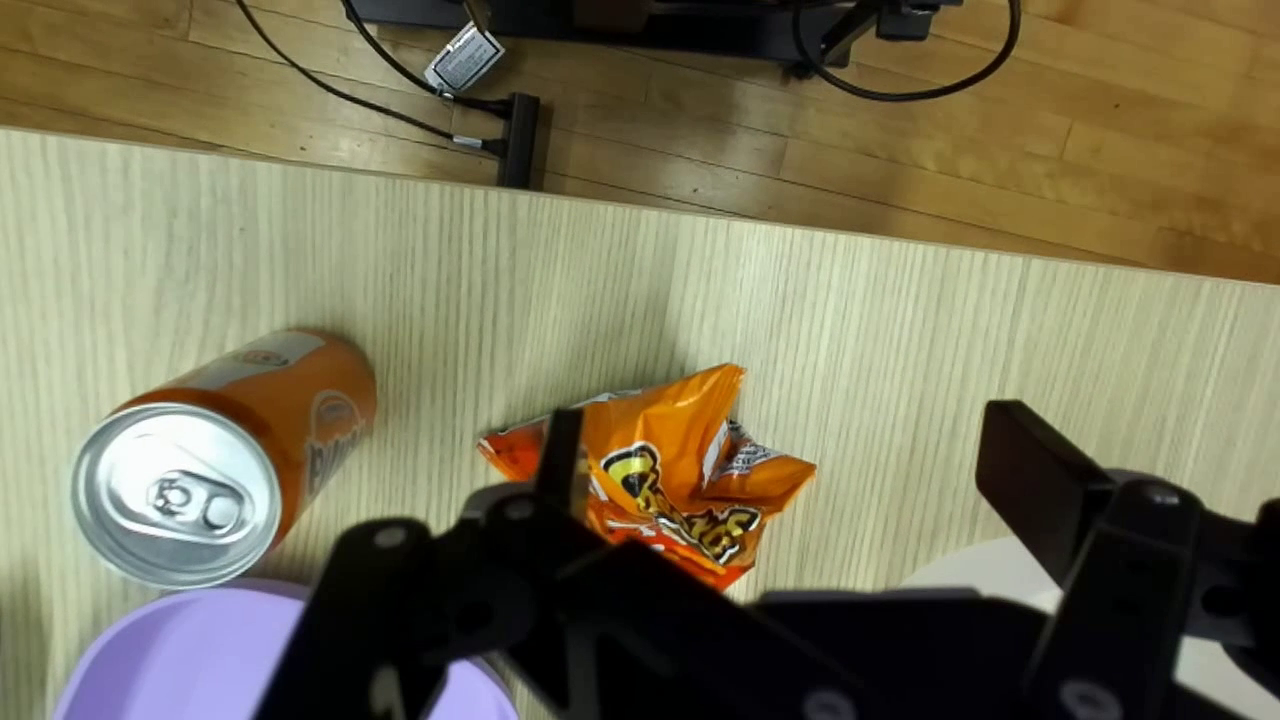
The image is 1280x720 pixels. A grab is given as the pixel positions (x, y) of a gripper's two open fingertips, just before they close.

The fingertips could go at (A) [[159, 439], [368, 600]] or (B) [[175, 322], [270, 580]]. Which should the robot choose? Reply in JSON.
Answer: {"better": "B", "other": "finger_hits_object"}

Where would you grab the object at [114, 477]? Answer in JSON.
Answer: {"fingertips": [[134, 361], [316, 546]]}

